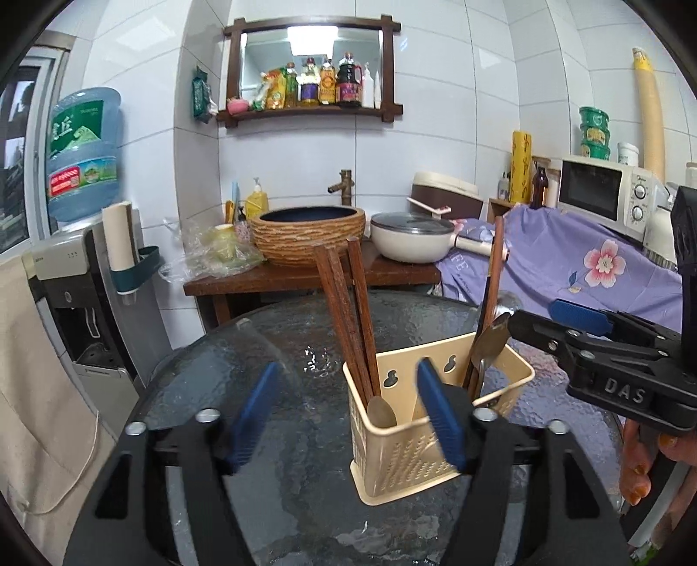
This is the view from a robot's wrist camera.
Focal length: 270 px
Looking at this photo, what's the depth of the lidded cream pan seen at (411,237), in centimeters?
That's 75 centimeters.
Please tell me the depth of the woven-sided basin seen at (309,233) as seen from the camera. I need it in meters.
Roughly 0.73 meters.
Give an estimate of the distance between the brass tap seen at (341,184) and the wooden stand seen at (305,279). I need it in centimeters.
46 centimeters or so.
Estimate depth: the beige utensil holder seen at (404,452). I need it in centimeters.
The camera is 16 centimeters from the beige utensil holder seen at (404,452).
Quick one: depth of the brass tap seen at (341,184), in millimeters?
Looks like 985 millimeters.
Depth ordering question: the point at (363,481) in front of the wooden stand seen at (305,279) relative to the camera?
yep
